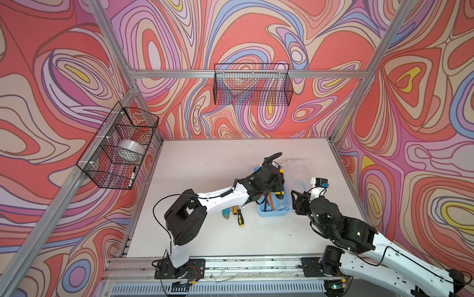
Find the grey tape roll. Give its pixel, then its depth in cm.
(131, 151), 71.2 cm
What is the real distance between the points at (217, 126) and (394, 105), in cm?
91.7
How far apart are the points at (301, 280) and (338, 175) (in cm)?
60.4
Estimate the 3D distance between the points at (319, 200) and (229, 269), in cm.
49.3
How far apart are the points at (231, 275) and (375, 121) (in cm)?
96.6
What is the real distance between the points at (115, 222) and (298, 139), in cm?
116.0
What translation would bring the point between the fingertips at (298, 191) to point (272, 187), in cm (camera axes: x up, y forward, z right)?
1.4, 0.8, -10.1
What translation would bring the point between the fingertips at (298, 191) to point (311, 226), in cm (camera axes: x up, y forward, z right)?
-9.6, -11.0, 1.0
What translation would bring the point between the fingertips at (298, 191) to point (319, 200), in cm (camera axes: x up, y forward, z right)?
1.3, -18.8, 0.1
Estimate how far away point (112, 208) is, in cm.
80.8
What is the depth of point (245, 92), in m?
1.04
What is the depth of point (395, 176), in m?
0.77
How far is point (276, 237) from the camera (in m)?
0.83
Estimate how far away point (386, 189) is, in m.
0.82
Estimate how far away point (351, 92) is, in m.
1.02
